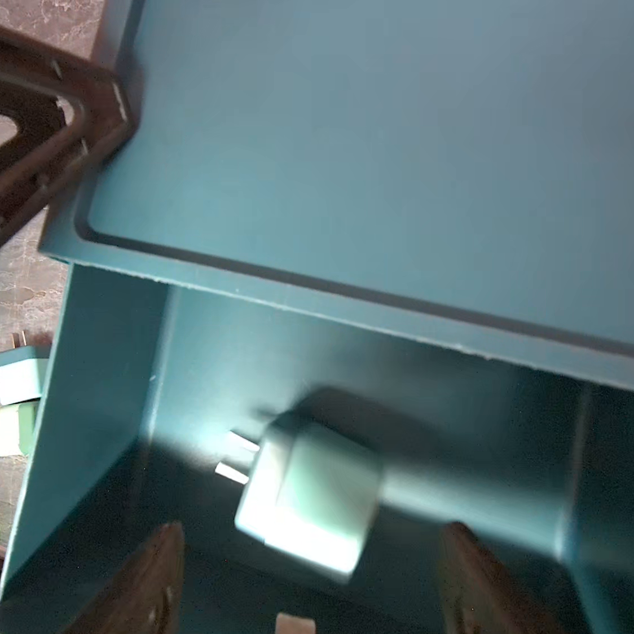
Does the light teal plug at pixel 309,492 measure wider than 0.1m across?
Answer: no
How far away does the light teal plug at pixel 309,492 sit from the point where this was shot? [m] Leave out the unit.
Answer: 0.134
